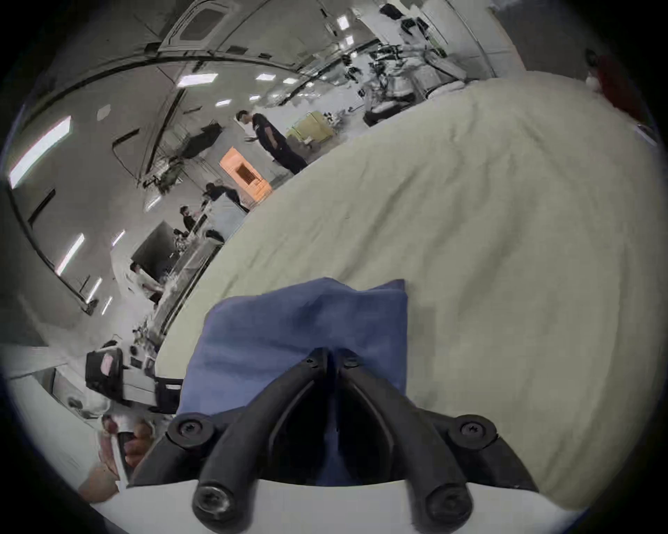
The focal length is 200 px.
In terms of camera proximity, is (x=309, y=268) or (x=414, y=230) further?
(x=309, y=268)

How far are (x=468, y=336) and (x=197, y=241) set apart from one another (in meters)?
3.587

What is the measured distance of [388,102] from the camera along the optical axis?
8.547ft

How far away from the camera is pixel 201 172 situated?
6189 millimetres

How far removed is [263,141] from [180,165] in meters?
6.026

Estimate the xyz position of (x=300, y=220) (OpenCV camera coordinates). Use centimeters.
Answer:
(-7.0, -9.7, 39.4)

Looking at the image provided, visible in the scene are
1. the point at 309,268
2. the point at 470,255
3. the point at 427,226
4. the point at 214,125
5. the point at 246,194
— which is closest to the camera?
the point at 470,255

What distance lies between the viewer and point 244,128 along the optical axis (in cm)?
537.8

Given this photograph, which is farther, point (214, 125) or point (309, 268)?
point (214, 125)

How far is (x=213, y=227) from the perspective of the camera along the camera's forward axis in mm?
2485

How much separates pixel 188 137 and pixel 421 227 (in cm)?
748.1

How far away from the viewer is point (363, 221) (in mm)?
235

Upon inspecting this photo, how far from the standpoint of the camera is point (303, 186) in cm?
63.8

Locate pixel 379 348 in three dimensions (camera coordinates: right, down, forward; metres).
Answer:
(0.024, 0.042, 0.097)

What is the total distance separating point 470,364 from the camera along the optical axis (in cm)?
8.1

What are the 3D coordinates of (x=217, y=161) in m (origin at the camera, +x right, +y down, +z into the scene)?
(-4.745, -4.320, 6.394)

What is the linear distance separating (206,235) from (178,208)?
5.439 m

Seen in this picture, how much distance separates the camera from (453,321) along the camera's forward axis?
0.102 m

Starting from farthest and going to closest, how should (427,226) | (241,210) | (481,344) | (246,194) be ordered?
(246,194) > (241,210) > (427,226) > (481,344)

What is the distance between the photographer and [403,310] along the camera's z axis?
11.6 cm

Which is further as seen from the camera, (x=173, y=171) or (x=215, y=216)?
(x=173, y=171)

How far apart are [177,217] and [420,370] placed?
8.418m

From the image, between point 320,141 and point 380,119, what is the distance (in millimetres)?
4643
